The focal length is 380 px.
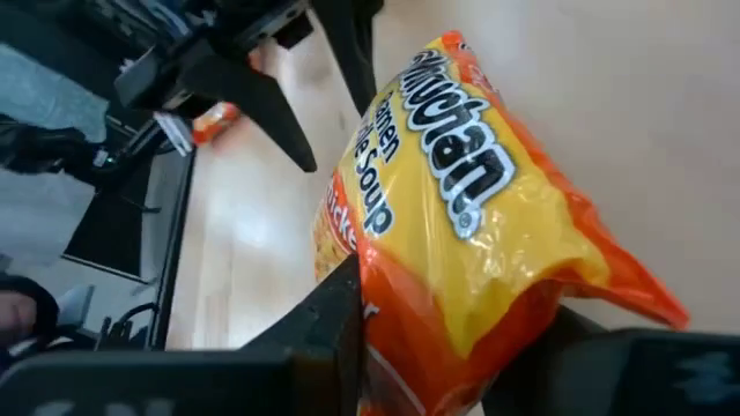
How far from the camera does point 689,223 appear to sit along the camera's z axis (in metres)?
0.135

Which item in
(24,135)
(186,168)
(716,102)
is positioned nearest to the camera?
(716,102)

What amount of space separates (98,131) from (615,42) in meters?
3.367

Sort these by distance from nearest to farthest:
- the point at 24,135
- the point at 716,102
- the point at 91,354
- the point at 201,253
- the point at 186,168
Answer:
the point at 91,354 < the point at 716,102 < the point at 201,253 < the point at 186,168 < the point at 24,135

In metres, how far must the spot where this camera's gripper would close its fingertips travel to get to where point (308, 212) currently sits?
0.183

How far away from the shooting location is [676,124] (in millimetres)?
153

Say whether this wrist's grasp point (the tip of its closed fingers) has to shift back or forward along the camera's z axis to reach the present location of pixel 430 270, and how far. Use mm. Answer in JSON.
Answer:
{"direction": "back", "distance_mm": 37}

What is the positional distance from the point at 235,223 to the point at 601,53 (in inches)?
11.90

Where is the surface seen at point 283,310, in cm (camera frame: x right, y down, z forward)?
(-5.7, 6.8, 24.9)

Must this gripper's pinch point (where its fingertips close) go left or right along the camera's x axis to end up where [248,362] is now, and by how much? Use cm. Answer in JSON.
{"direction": "left", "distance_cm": 2.2}

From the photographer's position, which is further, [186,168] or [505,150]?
[186,168]

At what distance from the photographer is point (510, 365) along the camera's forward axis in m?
0.068

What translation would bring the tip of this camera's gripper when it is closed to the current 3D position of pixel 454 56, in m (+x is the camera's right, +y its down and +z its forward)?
(0.015, -0.064, 0.004)

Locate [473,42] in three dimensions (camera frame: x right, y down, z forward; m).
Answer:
(0.070, -0.113, 0.254)

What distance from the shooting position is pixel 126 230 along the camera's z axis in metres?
2.455

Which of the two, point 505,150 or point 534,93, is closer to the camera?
point 505,150

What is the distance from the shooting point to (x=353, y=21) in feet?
0.620

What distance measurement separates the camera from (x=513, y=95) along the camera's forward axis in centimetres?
21.2

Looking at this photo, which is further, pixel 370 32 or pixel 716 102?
pixel 370 32

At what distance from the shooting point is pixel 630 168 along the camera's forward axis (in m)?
0.156

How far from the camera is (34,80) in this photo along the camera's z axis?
256.5 centimetres

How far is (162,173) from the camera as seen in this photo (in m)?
0.546

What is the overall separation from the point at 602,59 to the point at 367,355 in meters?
0.190

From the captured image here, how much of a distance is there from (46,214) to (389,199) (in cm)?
254.3

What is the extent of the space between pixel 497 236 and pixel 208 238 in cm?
35.1

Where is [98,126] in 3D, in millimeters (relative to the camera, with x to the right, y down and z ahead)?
(-2027, -609, 2779)

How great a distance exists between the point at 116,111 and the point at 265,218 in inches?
137.94
